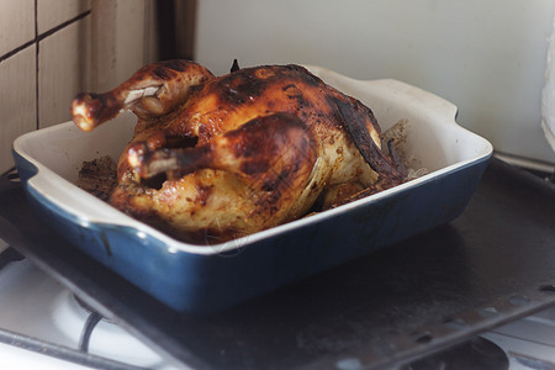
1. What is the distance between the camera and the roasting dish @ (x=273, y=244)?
83.5 cm
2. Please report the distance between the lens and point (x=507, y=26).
118.6 cm
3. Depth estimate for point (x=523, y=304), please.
91.4 cm
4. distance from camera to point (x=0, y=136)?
100.5 cm
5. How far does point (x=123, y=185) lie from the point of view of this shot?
89.7 cm
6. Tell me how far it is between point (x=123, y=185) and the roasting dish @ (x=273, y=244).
13.9 cm
